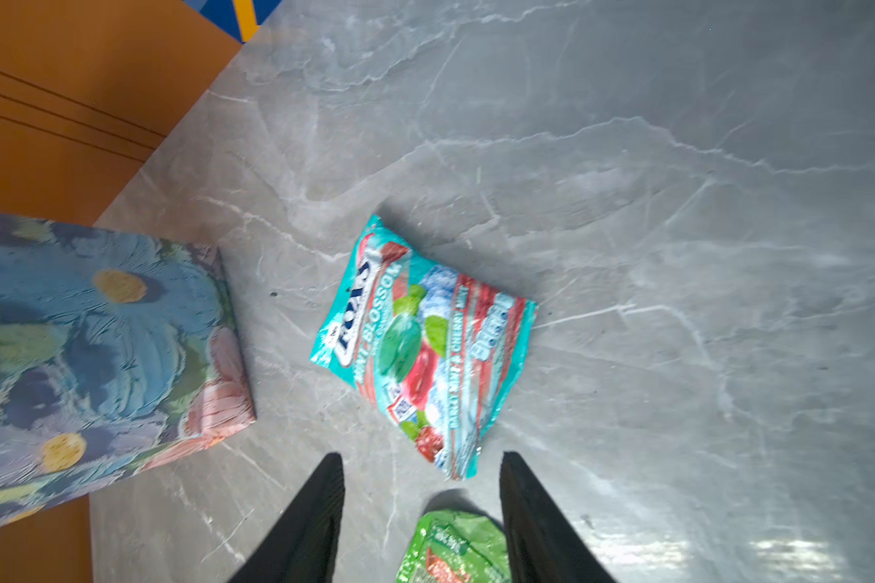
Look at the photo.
Q1. Give the straight-line distance between the teal packet at (423, 336) and the tool tip.
[a] 12.3cm
[b] 6.5cm
A1. [a] 12.3cm

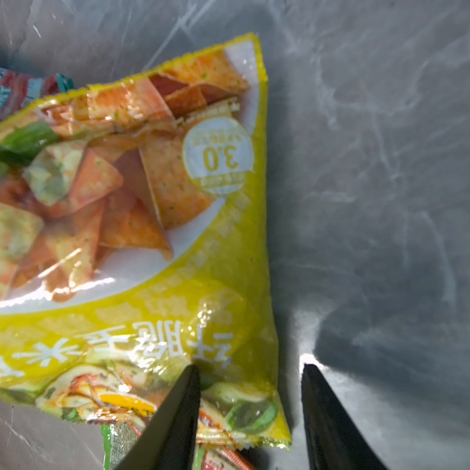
Q2. Give the straight-line distance between the yellow pouch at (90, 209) and the tool tip.
[a] 15.1cm
[b] 7.6cm
A2. [b] 7.6cm

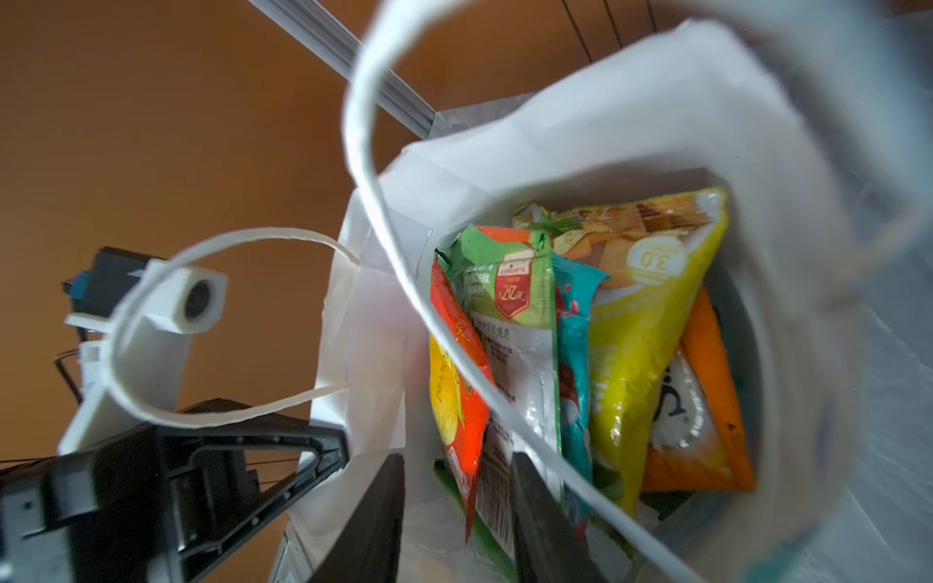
Q3. Give the straight-line distance between the yellow pouch and the tool tip.
[a] 11.8cm
[b] 5.7cm
A3. [a] 11.8cm

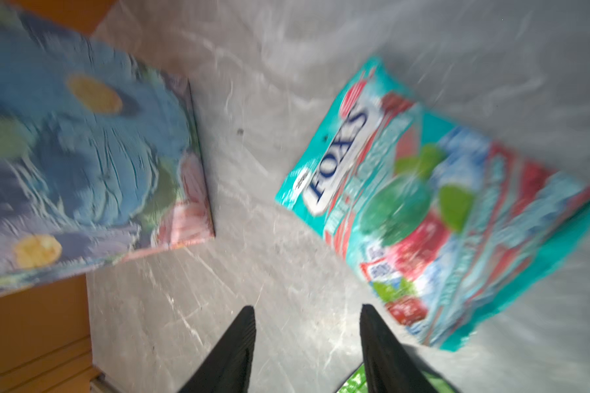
Q4. Give the straight-line distance between the teal packet at (449, 220) and the tool tip.
[a] 13.0cm
[b] 26.5cm
[c] 9.1cm
[d] 18.6cm
A4. [c] 9.1cm

